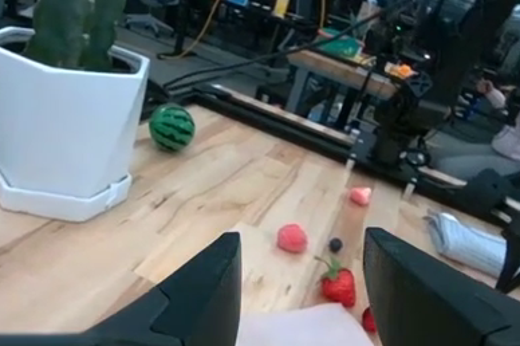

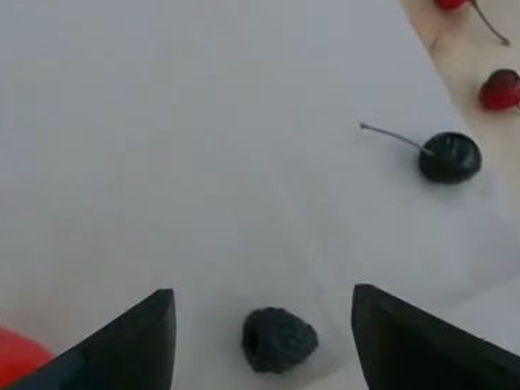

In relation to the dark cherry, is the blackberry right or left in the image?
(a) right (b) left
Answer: (b) left
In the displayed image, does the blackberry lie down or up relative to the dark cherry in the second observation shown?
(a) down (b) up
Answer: (a) down
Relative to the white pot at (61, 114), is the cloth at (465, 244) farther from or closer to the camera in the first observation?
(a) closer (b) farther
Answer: (b) farther
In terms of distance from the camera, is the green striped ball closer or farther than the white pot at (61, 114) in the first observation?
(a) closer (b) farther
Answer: (b) farther
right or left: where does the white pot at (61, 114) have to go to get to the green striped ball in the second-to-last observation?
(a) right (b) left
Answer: (a) right
